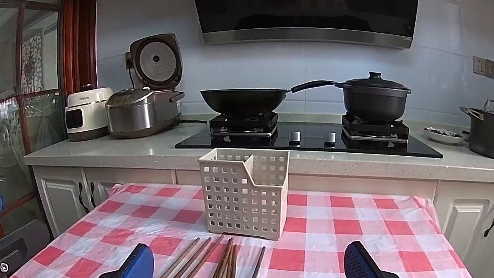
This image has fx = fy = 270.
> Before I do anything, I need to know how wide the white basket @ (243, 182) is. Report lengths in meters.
0.15 m
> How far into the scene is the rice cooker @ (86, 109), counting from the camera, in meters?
0.97 m
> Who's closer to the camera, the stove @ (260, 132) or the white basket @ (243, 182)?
The white basket
